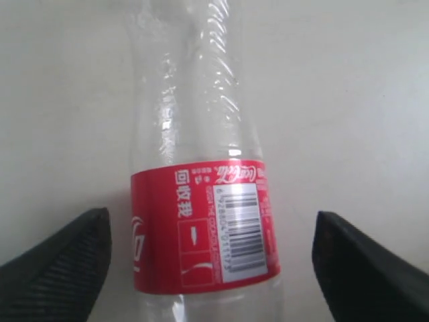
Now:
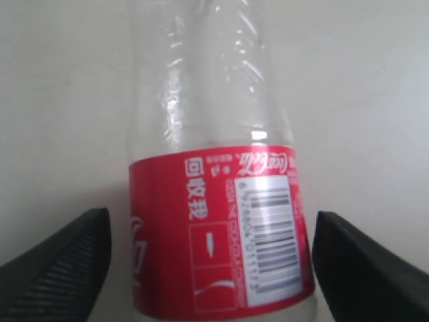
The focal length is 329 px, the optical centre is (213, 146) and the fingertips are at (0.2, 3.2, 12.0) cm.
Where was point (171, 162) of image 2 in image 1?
[164, 173]
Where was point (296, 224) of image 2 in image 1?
[262, 221]
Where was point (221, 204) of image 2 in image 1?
[203, 205]
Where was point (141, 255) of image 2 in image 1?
[140, 246]
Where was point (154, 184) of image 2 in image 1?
[151, 190]
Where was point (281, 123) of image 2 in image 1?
[252, 142]
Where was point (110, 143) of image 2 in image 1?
[115, 158]
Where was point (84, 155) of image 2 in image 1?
[93, 166]
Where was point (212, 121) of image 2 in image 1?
[198, 140]
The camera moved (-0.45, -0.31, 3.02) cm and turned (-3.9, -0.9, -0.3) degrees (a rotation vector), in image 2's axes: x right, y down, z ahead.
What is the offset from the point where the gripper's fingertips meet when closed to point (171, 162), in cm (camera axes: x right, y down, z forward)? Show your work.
Same point in image 1: (164, 173)
Lens distortion: small
Without the rotation = (164, 173) rotated by (3.9, 0.9, 0.3) degrees = (169, 150)
Parallax in y = 150 - 162 = -12 px
Pixels from centre = 150 - 146 = 4 px
Depth = (focal length * move down - pixels from centre * move ahead) / parallax = (329 * (-0.31) - 4 * 3.02) / (-12) = (-101.99 - 12.08) / (-12) = -114.07 / (-12) = 9.5 cm
Right of the camera = (x - centre x) * depth / focal length = (171 - 213) * 9.5 / 329 = -1.2 cm
Down from the camera = (y - centre y) * depth / focal length = (162 - 146) * 9.5 / 329 = 0.5 cm
Offset = (right, down, depth) - fingertips = (-1.2, 0.5, 9.5) - (0.2, 3.2, 12.0) = (-1.4, -2.7, -2.5) cm
If I closed now, would that point be between the fingertips? no
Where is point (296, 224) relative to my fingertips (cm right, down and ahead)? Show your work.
Same point in image 1: (262, 221)
Lens distortion: small
Without the rotation = (262, 221) rotated by (3.9, 0.9, 0.3) degrees = (266, 198)
Parallax in x = 266 - 296 = -30 px
Pixels from centre = 266 - 213 = 53 px
Depth = (focal length * move right - pixels from centre * move ahead) / parallax = (329 * (-0.45) - 53 * 3.02) / (-30) = (-148.05 - 160.06) / (-30) = -308.11 / (-30) = 10.3 cm
Right of the camera = (x - centre x) * depth / focal length = (296 - 213) * 10.3 / 329 = 2.6 cm
Down from the camera = (y - centre y) * depth / focal length = (224 - 146) * 10.3 / 329 = 2.4 cm
Offset = (right, down, depth) - fingertips = (2.6, 2.4, 10.3) - (0.2, 3.2, 12.0) = (2.4, -0.8, -1.7) cm
If I closed now, would that point be between the fingertips? maybe
